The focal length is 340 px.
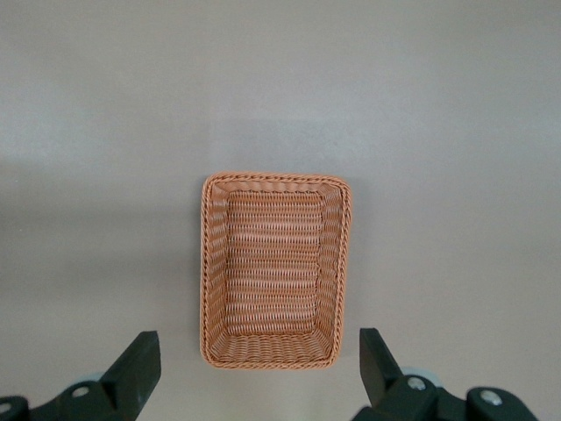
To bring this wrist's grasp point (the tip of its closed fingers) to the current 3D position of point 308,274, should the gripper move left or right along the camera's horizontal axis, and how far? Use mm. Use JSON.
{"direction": "right", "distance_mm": 58}

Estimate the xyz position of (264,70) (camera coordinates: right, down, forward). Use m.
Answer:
(-0.031, -0.241, 0.578)

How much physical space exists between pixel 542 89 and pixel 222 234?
0.628 metres

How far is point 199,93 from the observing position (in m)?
0.579

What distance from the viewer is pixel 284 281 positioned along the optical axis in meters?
0.632

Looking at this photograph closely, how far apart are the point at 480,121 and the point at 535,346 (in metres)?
0.463

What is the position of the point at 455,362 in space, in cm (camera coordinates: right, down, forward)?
(34.6, 30.2, 67.3)

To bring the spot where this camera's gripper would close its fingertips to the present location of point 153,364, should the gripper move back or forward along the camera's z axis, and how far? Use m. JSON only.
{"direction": "back", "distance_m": 0.021}

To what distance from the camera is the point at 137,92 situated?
574 mm

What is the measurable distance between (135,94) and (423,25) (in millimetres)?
508

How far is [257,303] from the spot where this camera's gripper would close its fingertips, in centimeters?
48.8

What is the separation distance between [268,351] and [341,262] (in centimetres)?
21.6

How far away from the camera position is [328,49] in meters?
0.578

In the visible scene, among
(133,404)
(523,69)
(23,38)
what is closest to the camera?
(133,404)

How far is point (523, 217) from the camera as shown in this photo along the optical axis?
2.087ft

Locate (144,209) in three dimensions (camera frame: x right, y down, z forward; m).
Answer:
(-0.247, -0.005, 0.603)

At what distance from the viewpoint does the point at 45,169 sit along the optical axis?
1.920 feet

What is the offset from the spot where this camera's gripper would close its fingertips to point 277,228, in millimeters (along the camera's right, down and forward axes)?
(1, -30, 453)

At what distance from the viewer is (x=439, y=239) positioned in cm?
63.5

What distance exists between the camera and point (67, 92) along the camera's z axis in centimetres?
56.9

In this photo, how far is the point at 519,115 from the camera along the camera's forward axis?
0.608 m

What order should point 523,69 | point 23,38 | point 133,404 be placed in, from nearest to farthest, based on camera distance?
point 133,404 < point 23,38 < point 523,69

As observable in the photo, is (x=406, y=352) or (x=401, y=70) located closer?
(x=401, y=70)

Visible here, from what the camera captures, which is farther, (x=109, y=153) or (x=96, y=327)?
(x=96, y=327)

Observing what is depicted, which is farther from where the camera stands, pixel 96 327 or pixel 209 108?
pixel 96 327

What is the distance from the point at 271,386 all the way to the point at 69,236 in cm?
47.1

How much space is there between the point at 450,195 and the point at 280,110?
0.349m
